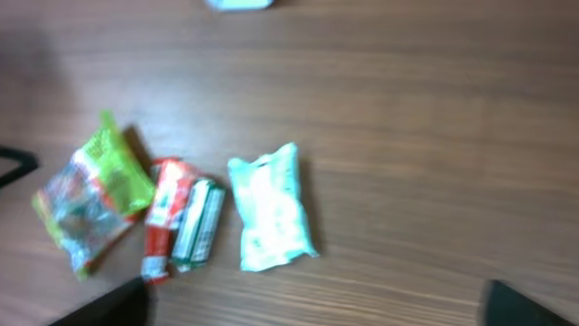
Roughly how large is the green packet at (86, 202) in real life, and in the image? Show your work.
Real size ≈ 14.5 cm
Endpoints: (54, 240), (130, 153)
Size in pixels = √((130 - 54)² + (240 - 153)²) = 116 px
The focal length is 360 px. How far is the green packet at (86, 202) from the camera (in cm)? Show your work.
Distance = focal length × real size / size in pixels = 360 × 14.5 / 116 = 45.0 cm
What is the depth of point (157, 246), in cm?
42.0
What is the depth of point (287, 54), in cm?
46.2
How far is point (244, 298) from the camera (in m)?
0.400
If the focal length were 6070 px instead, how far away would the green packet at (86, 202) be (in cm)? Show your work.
Distance = focal length × real size / size in pixels = 6070 × 14.5 / 116 = 758.8 cm
